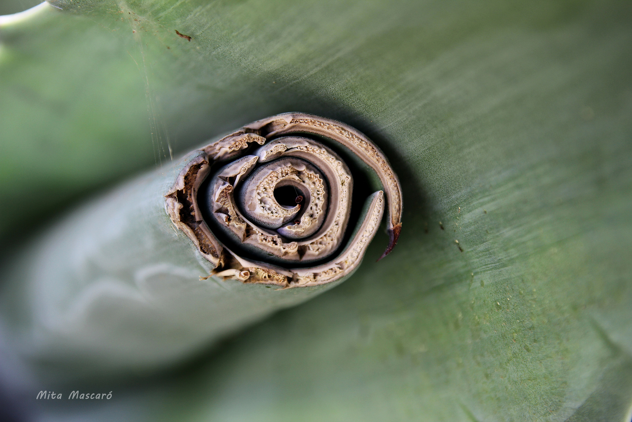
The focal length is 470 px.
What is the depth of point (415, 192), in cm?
13.0
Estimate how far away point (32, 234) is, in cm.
16.6
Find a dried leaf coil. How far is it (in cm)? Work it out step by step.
Location: (284, 202)
Edges: (166, 206), (399, 196)
Size in the image = √((399 - 166)² + (206 - 196)²) = 233 px
Actual size ≈ 6.0 cm
Distance = focal length · actual size / size in the image = 470 · 6.0 / 233 = 12.1 cm
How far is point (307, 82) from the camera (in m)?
0.124
